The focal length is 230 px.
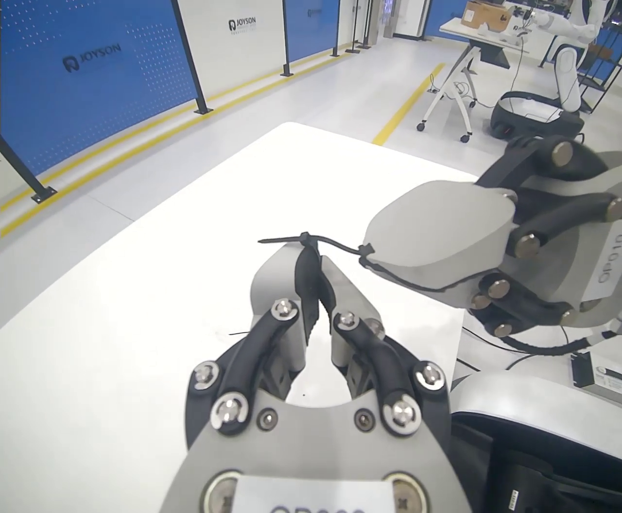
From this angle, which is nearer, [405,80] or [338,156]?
[338,156]

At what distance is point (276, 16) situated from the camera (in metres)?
2.353

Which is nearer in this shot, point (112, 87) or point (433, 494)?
point (433, 494)

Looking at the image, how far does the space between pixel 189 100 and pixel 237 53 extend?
74.8 cm

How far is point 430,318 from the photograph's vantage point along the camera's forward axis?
342 millimetres

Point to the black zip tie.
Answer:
(336,243)

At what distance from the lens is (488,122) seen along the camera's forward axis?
2.277m

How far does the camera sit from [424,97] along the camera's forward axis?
266.7 cm

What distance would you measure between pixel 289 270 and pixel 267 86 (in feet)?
10.770

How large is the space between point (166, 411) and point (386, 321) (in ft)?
0.982

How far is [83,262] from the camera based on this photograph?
1.216ft

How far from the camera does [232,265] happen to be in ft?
1.277

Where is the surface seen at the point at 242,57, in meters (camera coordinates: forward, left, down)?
(2.263, 0.762, -2.022)

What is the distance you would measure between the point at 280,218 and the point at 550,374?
1.218 metres

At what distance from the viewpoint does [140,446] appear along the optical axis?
0.233 m

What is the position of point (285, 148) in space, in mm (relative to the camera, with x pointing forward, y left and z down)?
(624, 84, -291)

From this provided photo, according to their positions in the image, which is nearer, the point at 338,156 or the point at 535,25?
the point at 338,156

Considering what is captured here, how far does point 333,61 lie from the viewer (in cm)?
350.6
